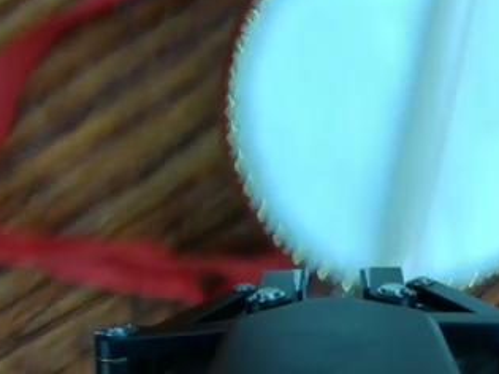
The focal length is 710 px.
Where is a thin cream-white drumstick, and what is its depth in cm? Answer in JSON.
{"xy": [445, 56], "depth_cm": 29.8}
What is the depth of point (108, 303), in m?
0.41
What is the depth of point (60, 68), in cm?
41.0
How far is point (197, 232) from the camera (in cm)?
41.2
